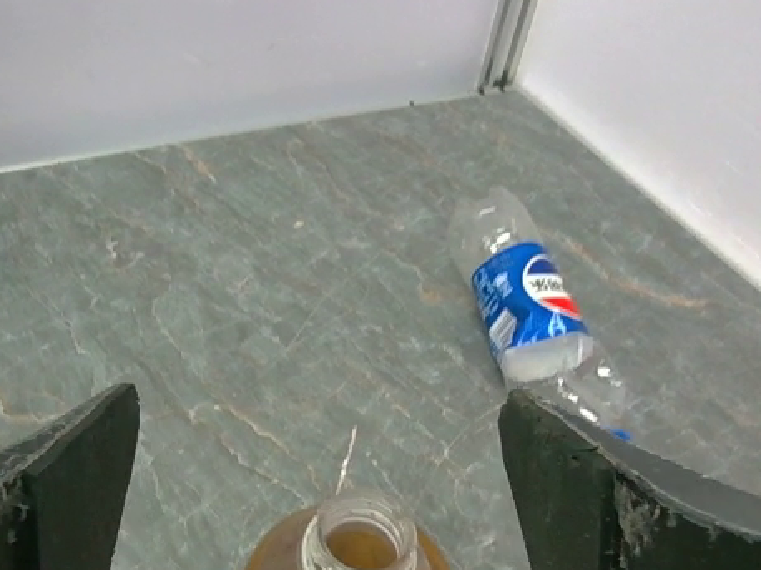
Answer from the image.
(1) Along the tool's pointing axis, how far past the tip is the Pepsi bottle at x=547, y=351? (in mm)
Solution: Approximately 161 millimetres.
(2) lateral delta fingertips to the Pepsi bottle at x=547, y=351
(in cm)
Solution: 14.1 centimetres right.
